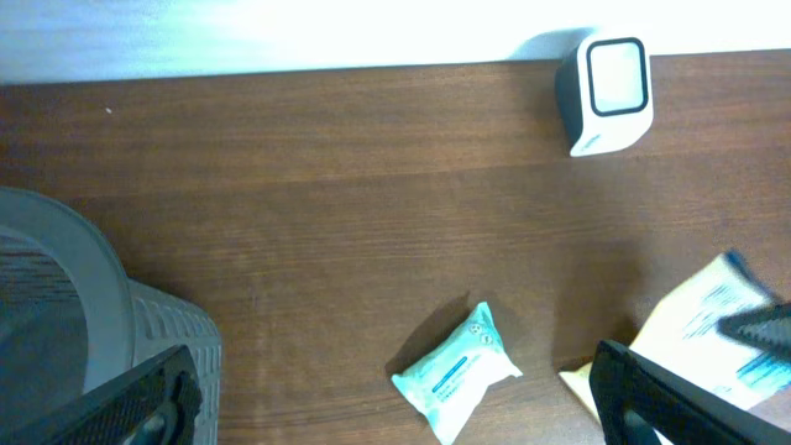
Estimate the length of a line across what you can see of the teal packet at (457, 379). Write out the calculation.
Physical size ≈ 11.2 cm
Edge pixels: (419, 411), (502, 342)
Size in pixels = √((502 − 419)² + (411 − 342)²) = 108 px
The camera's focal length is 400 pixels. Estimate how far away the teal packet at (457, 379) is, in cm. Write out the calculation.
Distance from the camera = focal length × physical size / size in pixels = 400 × 11.2 / 108 = 41.5 cm
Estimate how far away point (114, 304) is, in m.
0.18
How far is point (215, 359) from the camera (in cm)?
40.9
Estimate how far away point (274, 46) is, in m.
0.47
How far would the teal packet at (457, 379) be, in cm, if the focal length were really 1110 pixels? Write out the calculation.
Distance from the camera = focal length × physical size / size in pixels = 1110 × 11.2 / 108 = 115.1 cm
